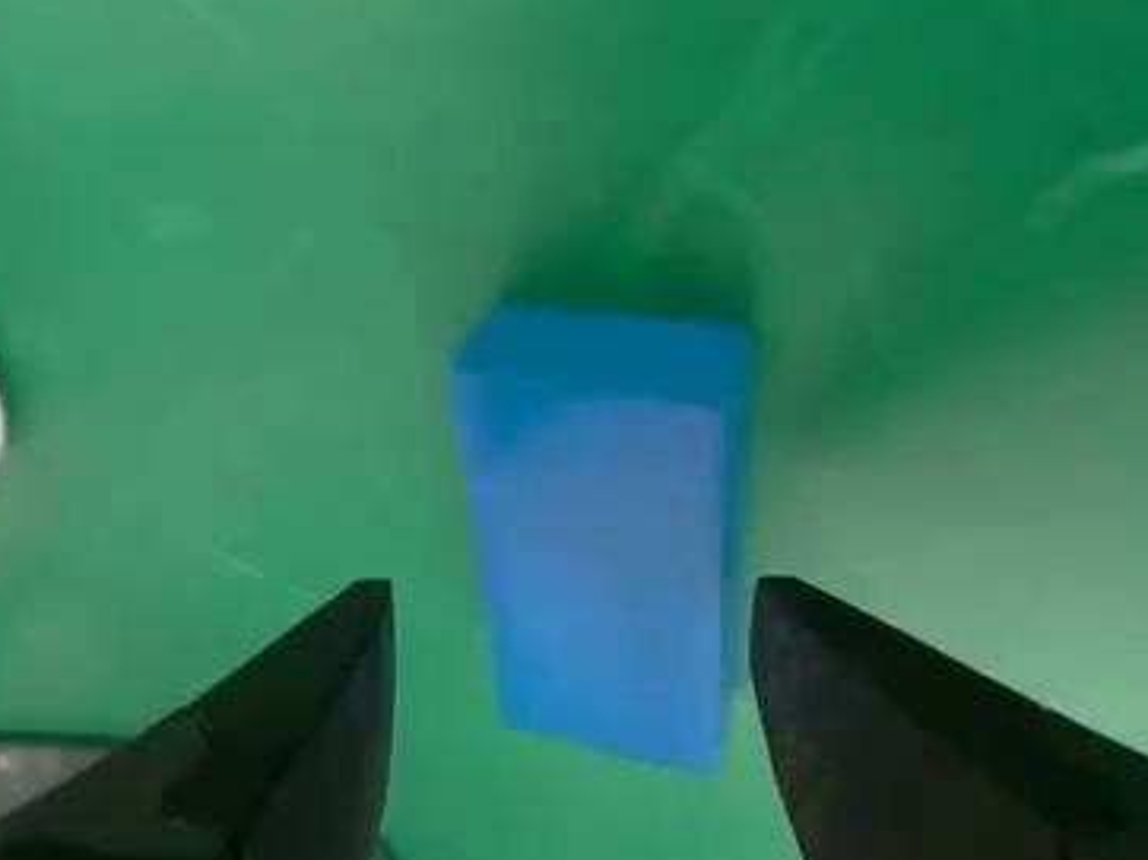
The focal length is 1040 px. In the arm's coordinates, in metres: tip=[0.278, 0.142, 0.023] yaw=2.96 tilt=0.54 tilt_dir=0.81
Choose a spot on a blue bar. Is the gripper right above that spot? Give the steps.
Blue bar: at (610, 522)
Going straight down, the gripper lands at: (587, 564)
Error right in the picture ~ 0.002 m
Error up in the picture ~ 0.006 m
Picture right, in the arm's axes = (cos(yaw), sin(yaw)) = (cos(2.96), sin(2.96)) = (-0.984, 0.181)
Picture up, in the arm's axes = (-sin(yaw), cos(yaw)) = (-0.181, -0.984)
Move = error right * picture right + error up * picture up = 0.002 * (-0.984, 0.181) + 0.006 * (-0.181, -0.984) = (-0.003, -0.006) m
Target = tip + move = (0.278, 0.142) + (-0.003, -0.006) = (0.275, 0.136) m
Distance to move = sqrt((-0.003)**2 + (-0.006)**2) = 0.007 m
Lined up (within 0.02 m)? 0.007 < 0.02, so yes
